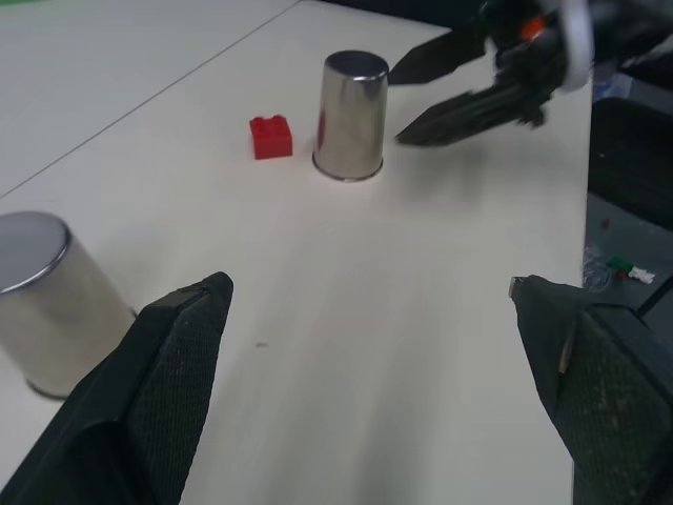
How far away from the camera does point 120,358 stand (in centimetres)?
6.5

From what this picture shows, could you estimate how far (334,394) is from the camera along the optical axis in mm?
209

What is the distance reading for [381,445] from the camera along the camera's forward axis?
194 millimetres

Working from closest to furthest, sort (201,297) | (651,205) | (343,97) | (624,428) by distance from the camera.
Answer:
1. (624,428)
2. (201,297)
3. (343,97)
4. (651,205)

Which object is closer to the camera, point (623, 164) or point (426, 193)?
point (426, 193)

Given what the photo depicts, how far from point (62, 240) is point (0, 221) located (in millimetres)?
29

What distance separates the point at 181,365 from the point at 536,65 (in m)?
0.245

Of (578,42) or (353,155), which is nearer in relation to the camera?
(578,42)

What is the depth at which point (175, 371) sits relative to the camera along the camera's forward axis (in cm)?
6.9

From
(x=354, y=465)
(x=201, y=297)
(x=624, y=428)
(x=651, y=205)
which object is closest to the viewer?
(x=624, y=428)

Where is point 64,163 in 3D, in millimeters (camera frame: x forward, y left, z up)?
(314, 209, 70)

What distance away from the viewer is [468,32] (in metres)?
0.291

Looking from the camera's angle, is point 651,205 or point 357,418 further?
point 651,205

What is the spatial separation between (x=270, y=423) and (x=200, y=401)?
12.9 centimetres

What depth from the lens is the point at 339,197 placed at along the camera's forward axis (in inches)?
12.29

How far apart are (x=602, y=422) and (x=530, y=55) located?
222 millimetres

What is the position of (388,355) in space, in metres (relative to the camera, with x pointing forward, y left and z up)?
(0.226, -0.028, -0.055)

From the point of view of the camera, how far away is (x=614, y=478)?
65mm

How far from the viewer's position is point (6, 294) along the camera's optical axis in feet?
0.510

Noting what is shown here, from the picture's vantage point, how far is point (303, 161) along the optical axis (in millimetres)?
337

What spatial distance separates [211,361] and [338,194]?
0.238m

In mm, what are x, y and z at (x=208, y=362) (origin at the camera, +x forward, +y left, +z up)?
(85, 26, -22)
